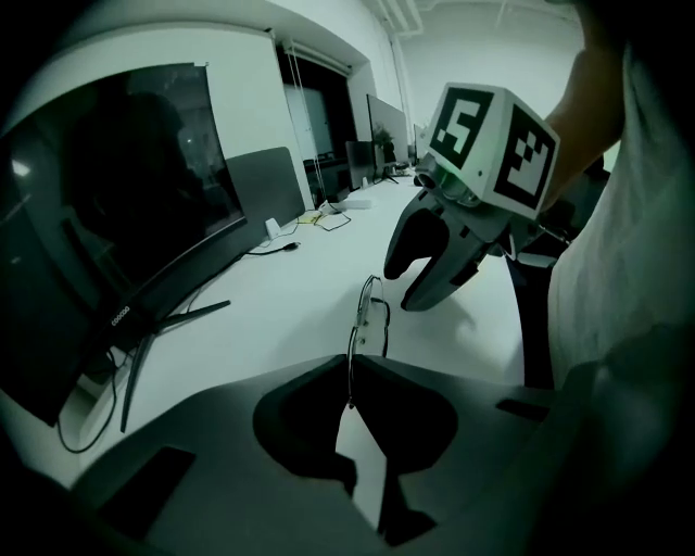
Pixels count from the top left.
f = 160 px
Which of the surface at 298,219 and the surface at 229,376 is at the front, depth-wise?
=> Pretty sure it's the surface at 229,376.
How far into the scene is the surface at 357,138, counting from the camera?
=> It's roughly 48.8 inches from the lens.
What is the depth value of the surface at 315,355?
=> Estimated at 7.1 inches.
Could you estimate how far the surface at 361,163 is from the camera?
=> 31.3 inches.
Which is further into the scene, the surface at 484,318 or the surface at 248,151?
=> The surface at 248,151.
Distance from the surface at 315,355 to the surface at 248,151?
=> Roughly 31.2 inches in a straight line.
